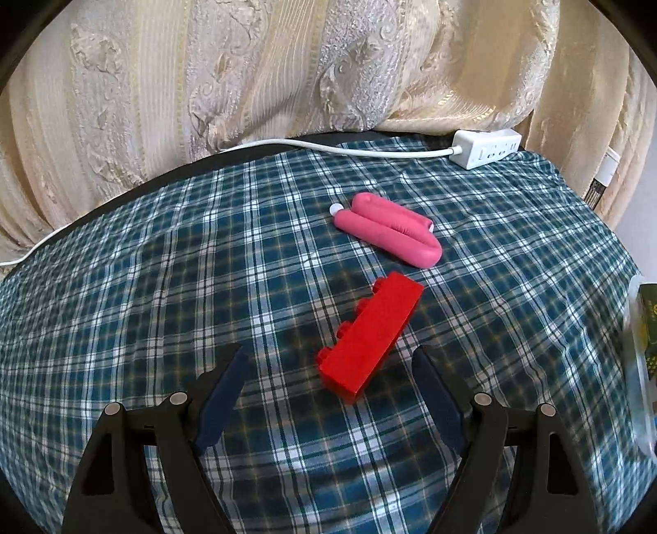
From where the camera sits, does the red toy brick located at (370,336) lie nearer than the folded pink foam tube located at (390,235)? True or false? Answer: true
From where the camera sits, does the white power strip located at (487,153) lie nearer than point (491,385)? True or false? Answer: false
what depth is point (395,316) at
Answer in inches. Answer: 4 in
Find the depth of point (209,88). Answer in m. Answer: 0.20 m
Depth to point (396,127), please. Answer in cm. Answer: 28 cm
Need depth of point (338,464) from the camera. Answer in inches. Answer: 4 in
